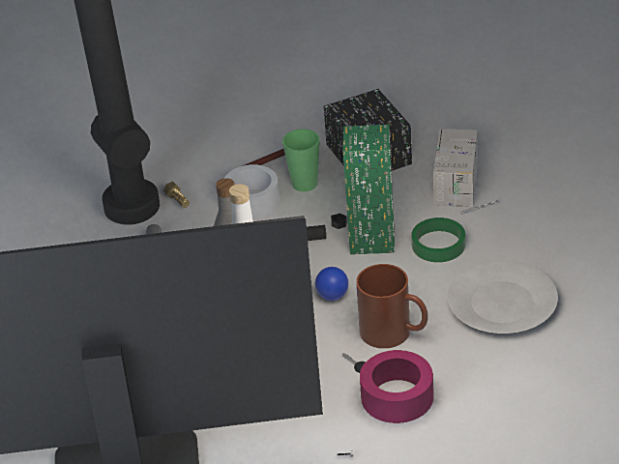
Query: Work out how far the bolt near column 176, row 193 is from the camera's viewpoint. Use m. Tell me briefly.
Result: 3.15 meters.
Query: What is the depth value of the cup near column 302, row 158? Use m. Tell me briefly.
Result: About 3.10 meters.
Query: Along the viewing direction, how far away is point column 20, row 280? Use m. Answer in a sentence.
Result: That's 2.37 meters.
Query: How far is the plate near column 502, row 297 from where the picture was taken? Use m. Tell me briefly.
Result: Close to 2.90 meters.
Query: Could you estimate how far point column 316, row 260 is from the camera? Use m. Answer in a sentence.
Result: I'd estimate 3.01 meters.
